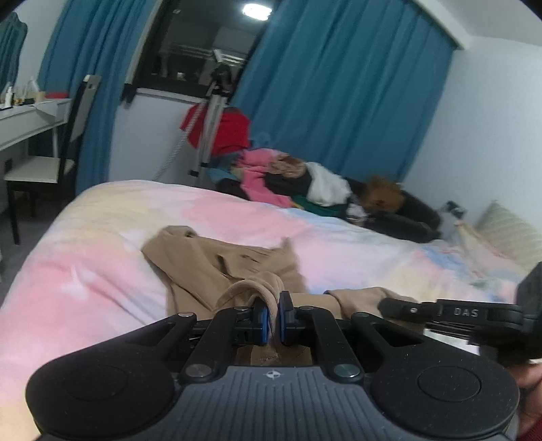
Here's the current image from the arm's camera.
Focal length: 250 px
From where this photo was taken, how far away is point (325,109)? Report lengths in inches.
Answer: 64.2
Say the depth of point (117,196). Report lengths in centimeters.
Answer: 62.1
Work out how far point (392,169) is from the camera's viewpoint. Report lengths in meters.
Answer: 2.028
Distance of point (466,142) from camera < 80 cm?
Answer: no
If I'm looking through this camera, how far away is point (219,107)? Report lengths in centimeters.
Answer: 106.5
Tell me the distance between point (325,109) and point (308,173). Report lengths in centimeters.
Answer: 56.2
